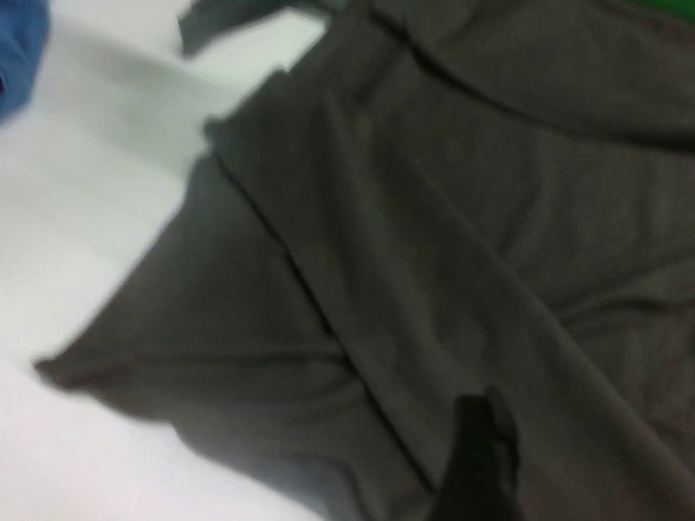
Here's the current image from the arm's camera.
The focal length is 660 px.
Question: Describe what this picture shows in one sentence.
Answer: A rumpled, dark grey-brown cloth lies on a white surface, with a dark blurry object at the bottom edge and bits of blue and green at the top corners.

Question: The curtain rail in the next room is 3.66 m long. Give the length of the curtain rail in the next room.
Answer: 3.66 m

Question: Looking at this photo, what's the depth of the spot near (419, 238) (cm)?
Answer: Around 46.1 cm.

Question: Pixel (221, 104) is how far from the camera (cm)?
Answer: Estimated at 55.3 cm.

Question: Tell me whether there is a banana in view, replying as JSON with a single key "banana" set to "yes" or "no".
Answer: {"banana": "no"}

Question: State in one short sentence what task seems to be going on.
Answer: A piece of dark cloth seems to be being handled, perhaps folded.

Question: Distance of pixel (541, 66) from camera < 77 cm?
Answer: yep

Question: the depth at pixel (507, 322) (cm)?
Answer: Looks like 41.7 cm.

